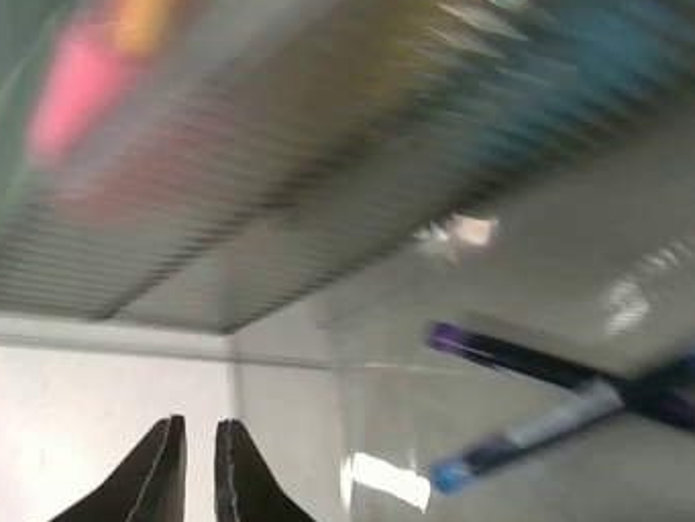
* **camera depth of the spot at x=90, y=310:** 9.0 in
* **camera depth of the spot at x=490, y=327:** 10.7 in
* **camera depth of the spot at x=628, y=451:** 9.2 in
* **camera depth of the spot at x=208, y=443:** 4.8 in
